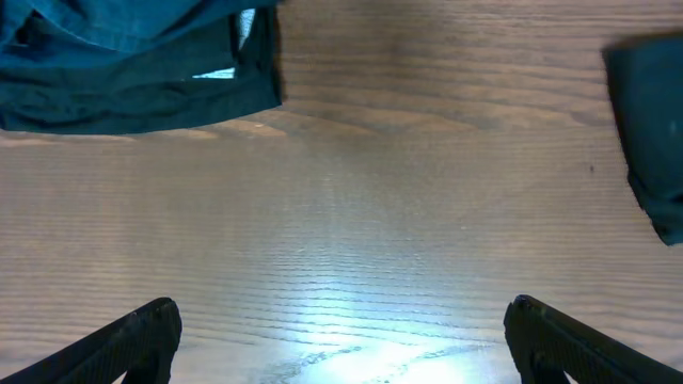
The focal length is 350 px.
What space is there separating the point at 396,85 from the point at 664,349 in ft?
1.008

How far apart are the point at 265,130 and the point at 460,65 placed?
0.176 metres

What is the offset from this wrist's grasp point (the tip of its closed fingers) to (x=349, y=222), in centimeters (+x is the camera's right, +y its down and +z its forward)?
(0.5, -0.8, 20.0)

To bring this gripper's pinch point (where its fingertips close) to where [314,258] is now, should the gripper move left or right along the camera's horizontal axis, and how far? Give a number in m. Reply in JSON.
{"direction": "left", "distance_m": 0.025}

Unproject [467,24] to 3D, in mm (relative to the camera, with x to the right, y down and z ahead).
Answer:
(105, -143, 293)

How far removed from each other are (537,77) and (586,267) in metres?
0.163

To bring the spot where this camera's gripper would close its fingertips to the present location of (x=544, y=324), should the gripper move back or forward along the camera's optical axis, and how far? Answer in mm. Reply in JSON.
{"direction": "back", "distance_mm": 17}

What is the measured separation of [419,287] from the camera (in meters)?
0.291

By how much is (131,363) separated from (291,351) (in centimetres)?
24.2

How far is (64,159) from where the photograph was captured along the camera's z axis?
311 millimetres

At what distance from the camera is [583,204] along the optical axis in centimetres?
28.5

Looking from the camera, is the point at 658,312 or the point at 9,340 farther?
the point at 9,340

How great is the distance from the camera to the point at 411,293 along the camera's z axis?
291 millimetres

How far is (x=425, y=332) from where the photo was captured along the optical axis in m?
0.290

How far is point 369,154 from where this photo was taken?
0.295 m

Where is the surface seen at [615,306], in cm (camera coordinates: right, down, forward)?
(22.3, 9.4, 28.2)

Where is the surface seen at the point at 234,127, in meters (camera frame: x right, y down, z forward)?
(-0.097, -0.057, 0.302)

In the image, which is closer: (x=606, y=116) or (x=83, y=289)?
(x=606, y=116)

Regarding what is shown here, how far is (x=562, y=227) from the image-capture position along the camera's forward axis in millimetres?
286

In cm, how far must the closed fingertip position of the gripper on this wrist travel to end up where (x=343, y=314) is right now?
21.1

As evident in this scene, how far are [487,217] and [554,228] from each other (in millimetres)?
56

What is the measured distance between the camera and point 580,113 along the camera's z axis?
286 millimetres

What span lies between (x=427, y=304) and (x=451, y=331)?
3.0cm

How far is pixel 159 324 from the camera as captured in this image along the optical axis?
0.279 feet
